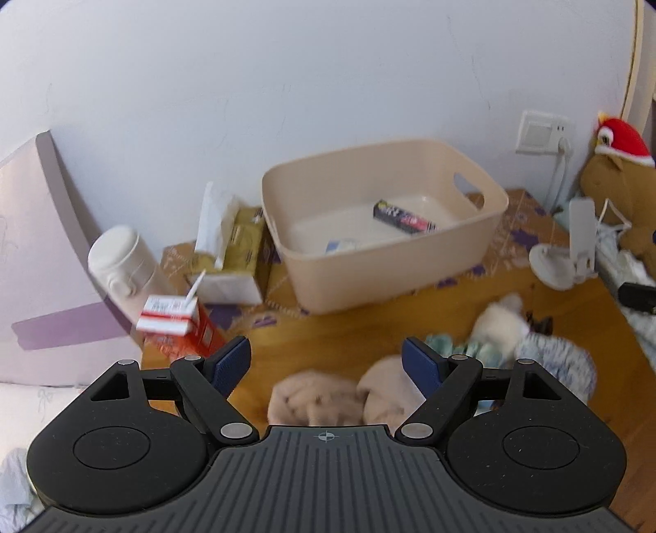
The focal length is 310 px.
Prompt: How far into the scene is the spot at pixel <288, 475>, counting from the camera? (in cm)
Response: I'd estimate 5 centimetres.

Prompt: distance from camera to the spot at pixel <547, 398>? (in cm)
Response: 7 centimetres, roughly.

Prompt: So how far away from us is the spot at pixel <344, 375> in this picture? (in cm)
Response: Roughly 33 centimetres.

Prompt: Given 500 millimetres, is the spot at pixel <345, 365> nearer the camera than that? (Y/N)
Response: Y.

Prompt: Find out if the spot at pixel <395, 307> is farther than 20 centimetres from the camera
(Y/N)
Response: Y.

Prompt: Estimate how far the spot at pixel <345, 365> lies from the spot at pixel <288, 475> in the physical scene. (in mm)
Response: I'd say 297 millimetres.

